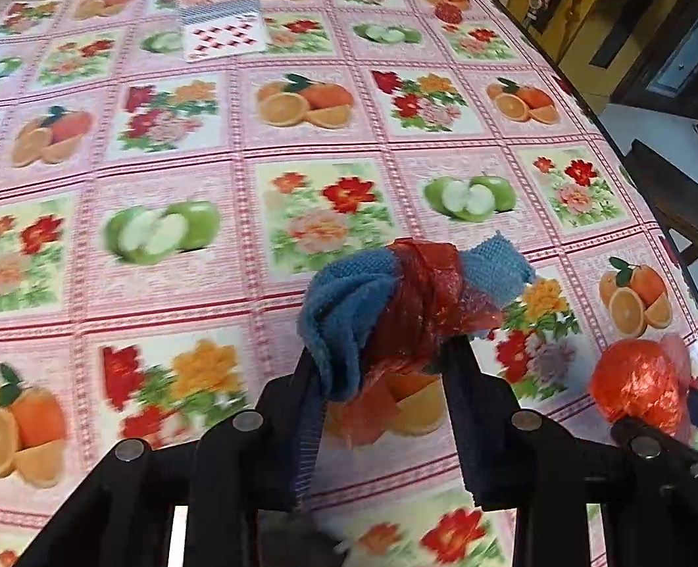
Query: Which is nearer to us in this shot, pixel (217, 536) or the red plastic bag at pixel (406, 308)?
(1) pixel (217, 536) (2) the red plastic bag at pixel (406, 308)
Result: 1
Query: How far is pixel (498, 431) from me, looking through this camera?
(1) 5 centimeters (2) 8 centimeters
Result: 2
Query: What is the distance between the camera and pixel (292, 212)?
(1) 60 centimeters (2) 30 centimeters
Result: 2
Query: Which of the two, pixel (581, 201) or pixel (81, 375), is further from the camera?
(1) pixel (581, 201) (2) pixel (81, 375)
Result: 1
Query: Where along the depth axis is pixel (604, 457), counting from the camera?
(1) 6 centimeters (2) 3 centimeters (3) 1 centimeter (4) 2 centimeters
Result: 1
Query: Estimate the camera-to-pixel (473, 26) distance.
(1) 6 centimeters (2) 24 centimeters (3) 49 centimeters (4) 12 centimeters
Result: 3
